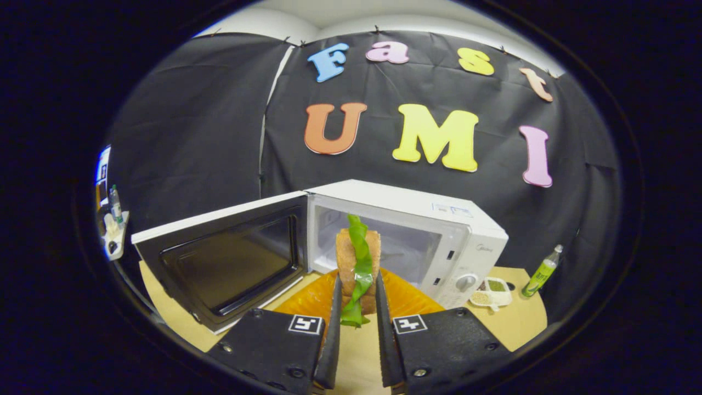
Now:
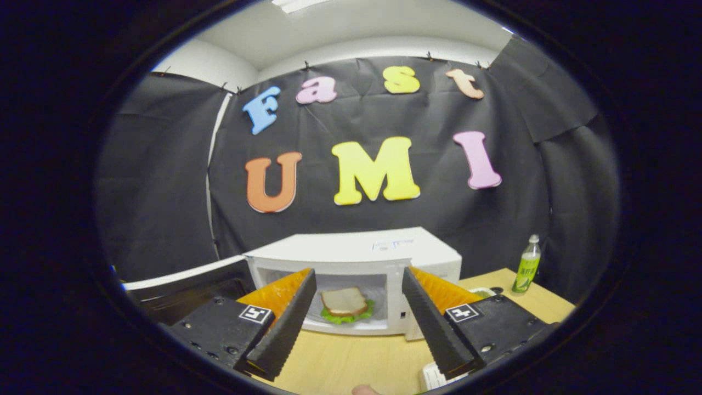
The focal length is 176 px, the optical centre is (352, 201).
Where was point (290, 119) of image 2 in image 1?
[359, 73]
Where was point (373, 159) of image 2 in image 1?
[438, 125]
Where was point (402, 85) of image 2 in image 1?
[477, 66]
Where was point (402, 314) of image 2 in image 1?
[437, 280]
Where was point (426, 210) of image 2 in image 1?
[478, 188]
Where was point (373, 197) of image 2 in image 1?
[431, 160]
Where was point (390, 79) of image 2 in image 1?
[464, 57]
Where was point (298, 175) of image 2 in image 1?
[360, 124]
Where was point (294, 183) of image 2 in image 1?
[355, 131]
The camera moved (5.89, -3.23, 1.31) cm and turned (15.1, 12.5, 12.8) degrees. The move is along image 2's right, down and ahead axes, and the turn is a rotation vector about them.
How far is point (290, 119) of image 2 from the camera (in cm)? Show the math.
Match in image 1: (359, 73)
Lens distortion: too large to triangulate
Estimated depth ≈ 78.7 cm
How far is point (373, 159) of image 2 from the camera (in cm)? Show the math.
Match in image 1: (438, 125)
Lens distortion: too large to triangulate
Estimated depth ≈ 73.1 cm
